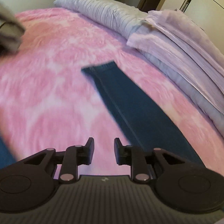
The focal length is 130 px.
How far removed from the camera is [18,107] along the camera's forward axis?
227mm

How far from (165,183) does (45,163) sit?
0.071 m

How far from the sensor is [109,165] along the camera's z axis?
0.790ft

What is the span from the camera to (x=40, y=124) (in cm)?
23.1

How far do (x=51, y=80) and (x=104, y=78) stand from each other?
0.145 m

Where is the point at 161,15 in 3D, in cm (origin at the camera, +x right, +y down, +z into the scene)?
(19.8, -37.2, 37.9)

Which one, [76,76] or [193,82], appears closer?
[76,76]

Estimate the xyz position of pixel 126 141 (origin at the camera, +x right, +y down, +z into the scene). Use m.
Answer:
(0.033, 0.065, 0.283)

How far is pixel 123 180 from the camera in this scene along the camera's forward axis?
0.200 feet

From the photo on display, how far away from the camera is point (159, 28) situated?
40.3 centimetres

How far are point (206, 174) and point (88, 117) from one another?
0.827 ft

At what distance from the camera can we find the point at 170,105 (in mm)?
416

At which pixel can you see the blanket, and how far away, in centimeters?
[48, 86], 28.4 centimeters

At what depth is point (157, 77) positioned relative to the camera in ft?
1.551

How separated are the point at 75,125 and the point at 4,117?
0.157 m

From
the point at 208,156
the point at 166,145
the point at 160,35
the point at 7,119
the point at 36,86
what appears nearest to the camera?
the point at 7,119

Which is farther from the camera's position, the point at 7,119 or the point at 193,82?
the point at 193,82

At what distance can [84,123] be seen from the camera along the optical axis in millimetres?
271
